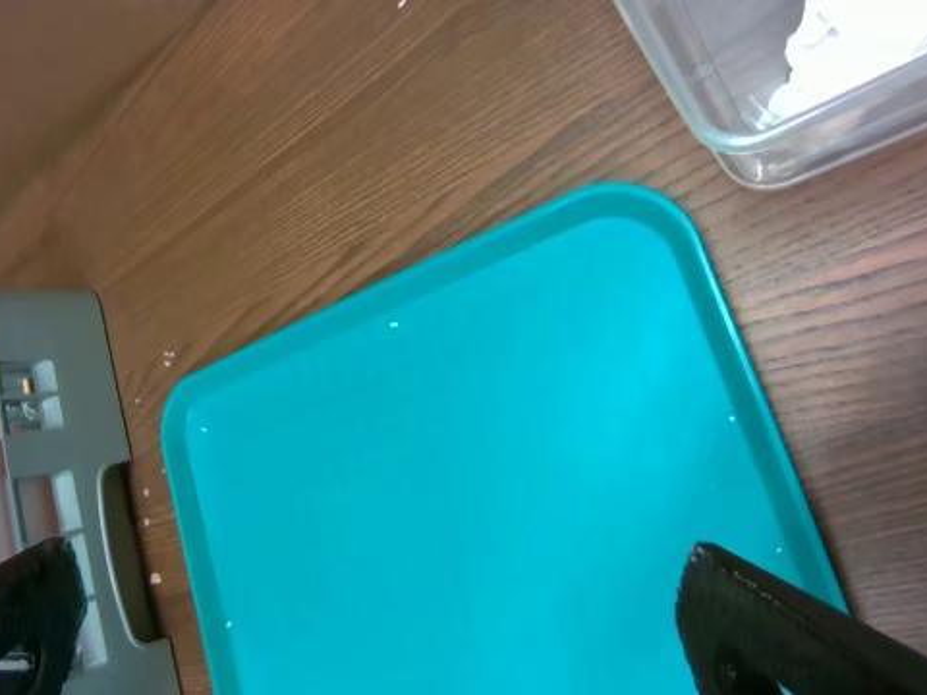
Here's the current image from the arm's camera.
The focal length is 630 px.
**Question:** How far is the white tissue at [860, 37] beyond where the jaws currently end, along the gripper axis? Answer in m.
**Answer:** 0.199 m

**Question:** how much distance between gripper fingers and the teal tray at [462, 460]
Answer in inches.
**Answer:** 11.2 in

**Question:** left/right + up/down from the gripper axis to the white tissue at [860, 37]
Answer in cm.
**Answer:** 18.7 cm to the right / 8.0 cm up

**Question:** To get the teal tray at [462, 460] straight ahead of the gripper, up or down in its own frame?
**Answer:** down

